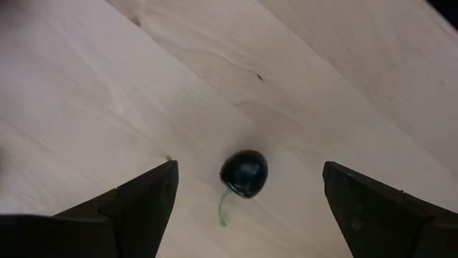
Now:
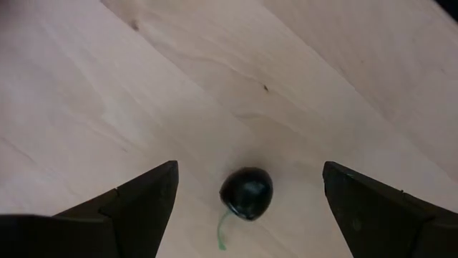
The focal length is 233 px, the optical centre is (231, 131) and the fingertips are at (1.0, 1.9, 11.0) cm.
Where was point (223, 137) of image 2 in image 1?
[222, 123]
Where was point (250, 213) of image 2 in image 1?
[248, 191]
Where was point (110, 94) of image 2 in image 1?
[117, 87]
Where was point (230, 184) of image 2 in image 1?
[228, 166]
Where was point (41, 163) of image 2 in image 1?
[56, 152]
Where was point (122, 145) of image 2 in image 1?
[130, 133]
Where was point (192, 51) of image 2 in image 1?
[191, 45]
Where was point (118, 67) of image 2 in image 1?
[123, 61]
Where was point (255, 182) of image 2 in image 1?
[251, 163]
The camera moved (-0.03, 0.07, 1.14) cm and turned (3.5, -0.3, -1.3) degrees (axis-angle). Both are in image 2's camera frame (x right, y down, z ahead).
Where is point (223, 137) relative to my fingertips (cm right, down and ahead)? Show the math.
Same point in image 1: (222, 123)
Lens distortion: small
Corrected for the turn = (222, 123) rotated by (-3.5, 0.3, 1.3) degrees = (223, 137)
Shift in x = 223 - 223 = 0 px, too small to triangulate
Estimated depth ≈ 11.7 cm
Right of the camera = (x - centre x) · depth / focal length = (223 - 231) · 11.7 / 233 = -0.4 cm
Down from the camera = (y - centre y) · depth / focal length = (137 - 131) · 11.7 / 233 = 0.3 cm
From the fingertips = (right, down, depth) - fingertips = (-0.4, 0.3, 11.7) - (1.0, 1.9, 11.0) = (-1.4, -1.6, 0.7) cm
Would closing now pinch that exact spot? maybe
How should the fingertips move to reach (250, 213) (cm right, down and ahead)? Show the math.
Same point in image 1: (248, 191)
Lens distortion: small
Corrected for the turn = (248, 191) rotated by (-3.5, 0.3, 1.3) degrees = (248, 207)
Shift in y = 207 - 213 = -6 px, too small to triangulate
Estimated depth ≈ 10.6 cm
Right of the camera = (x - centre x) · depth / focal length = (250 - 231) · 10.6 / 233 = 0.9 cm
Down from the camera = (y - centre y) · depth / focal length = (213 - 131) · 10.6 / 233 = 3.7 cm
From the fingertips = (right, down, depth) - fingertips = (0.9, 3.7, 10.6) - (1.0, 1.9, 11.0) = (-0.1, 1.8, -0.4) cm
Would closing now pinch that exact spot? maybe
